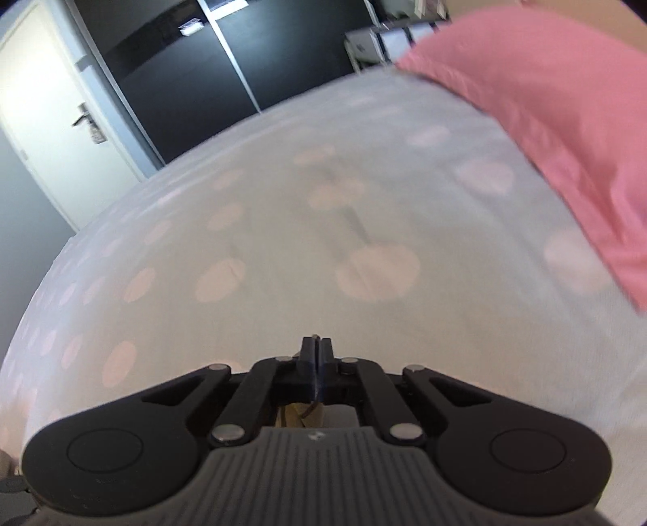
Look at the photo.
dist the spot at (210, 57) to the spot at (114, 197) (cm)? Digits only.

118.7

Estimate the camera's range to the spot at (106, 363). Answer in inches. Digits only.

12.5

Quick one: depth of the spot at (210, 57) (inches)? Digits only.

54.6

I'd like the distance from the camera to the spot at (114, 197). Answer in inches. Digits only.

70.3

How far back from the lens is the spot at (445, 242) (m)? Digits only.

0.250

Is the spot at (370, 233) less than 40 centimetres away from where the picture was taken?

Yes.

